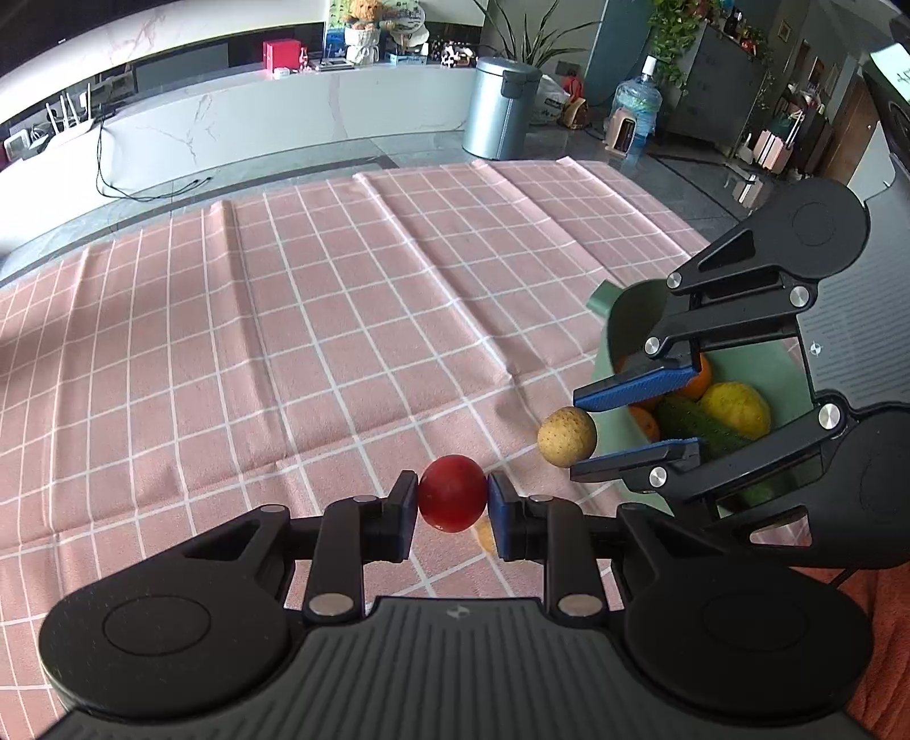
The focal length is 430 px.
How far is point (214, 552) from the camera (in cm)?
7.5
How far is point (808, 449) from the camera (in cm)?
8.5
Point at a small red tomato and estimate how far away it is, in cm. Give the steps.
Pixel: (453, 484)
Opposite edges: (452, 455), (452, 533)
Apparent size = 533 − 455 = 78 px
Real size ≈ 2.8 cm
Distance = focal length × real size / apparent size = 430 × 2.8 / 78 = 15.4 cm
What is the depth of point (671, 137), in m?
2.280
